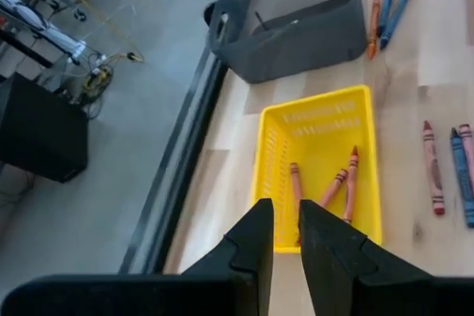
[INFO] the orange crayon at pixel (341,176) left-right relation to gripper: right
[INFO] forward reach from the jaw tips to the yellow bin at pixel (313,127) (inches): 9.0
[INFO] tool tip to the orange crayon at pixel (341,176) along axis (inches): 7.2
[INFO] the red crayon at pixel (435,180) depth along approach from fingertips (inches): 5.7
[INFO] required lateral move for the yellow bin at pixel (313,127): right
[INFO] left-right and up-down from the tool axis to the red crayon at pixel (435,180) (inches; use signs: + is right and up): [5.6, -2.1]
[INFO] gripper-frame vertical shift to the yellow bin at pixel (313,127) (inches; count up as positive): -1.0
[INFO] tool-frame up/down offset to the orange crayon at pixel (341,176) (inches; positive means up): -2.5
